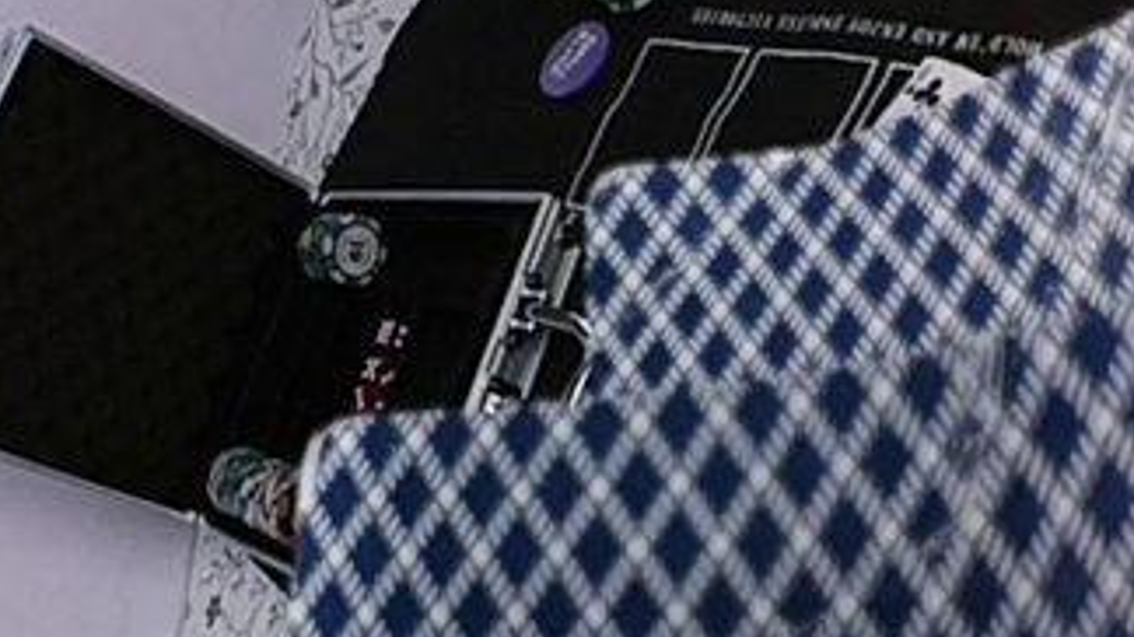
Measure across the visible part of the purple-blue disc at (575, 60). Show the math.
Real size ≈ 4.7 cm
Opposite edges: (552, 95), (601, 22)
Size in the image = √((601 - 552)² + (95 - 22)²) = 88 px
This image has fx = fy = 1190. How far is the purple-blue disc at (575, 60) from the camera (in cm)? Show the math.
Depth = focal length · real size / size in the image = 1190 · 4.7 / 88 = 63.6 cm
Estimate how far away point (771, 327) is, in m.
0.072
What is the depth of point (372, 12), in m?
0.778
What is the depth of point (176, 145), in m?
0.581
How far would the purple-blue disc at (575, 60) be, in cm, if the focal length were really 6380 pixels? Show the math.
Depth = focal length · real size / size in the image = 6380 · 4.7 / 88 = 340.8 cm
